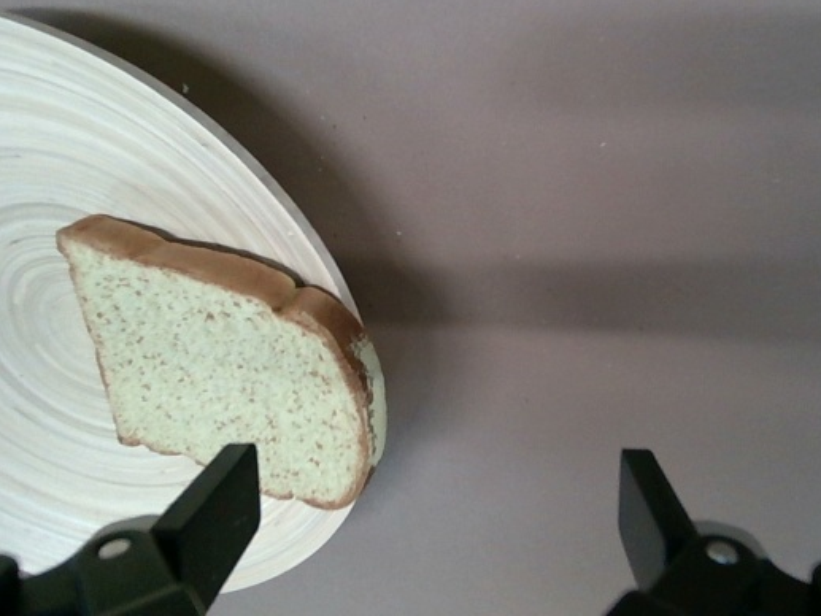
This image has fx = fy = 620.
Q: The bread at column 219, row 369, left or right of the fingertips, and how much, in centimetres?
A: Left: 9.5 centimetres
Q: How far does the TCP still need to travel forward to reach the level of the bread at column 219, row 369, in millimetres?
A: 83 millimetres
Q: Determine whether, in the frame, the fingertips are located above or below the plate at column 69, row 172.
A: Below
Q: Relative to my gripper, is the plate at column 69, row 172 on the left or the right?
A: Left
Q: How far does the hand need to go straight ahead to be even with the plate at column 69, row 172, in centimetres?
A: 8.8 centimetres
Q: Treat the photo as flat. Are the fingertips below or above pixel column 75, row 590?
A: Above
